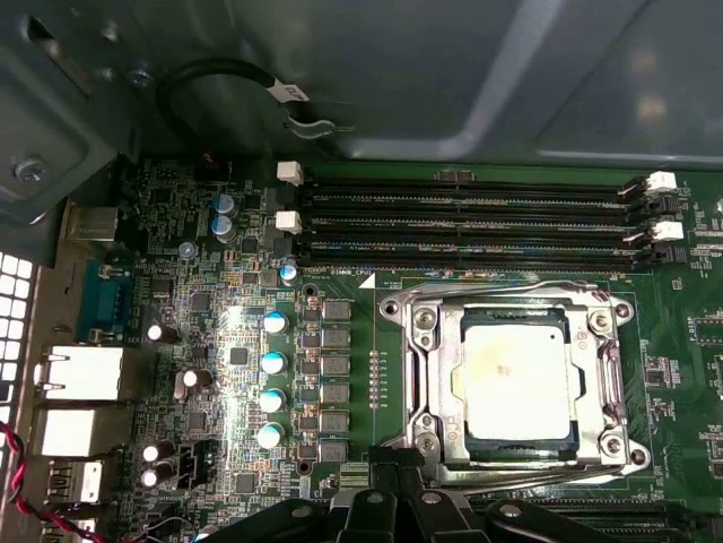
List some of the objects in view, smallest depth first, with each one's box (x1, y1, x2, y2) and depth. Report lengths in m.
black cable: [156, 58, 276, 154], 0.133 m
blue-topped capacitor: [256, 423, 285, 449], 0.160 m
blue-topped capacitor: [259, 388, 286, 413], 0.162 m
blue-topped capacitor: [260, 352, 287, 374], 0.164 m
blue-topped capacitor: [263, 311, 289, 334], 0.167 m
blue-topped capacitor: [279, 264, 299, 286], 0.171 m
green motherboard: [120, 158, 723, 532], 0.171 m
blue-topped capacitor: [211, 215, 237, 243], 0.174 m
black memory slot: [299, 248, 631, 272], 0.176 m
blue-topped capacitor: [211, 193, 238, 218], 0.176 m
black memory slot: [308, 219, 627, 245], 0.180 m
black memory slot: [302, 226, 629, 249], 0.180 m
black memory slot: [312, 205, 626, 226], 0.183 m
black memory slot: [312, 198, 627, 224], 0.185 m
black memory slot: [308, 178, 619, 202], 0.187 m

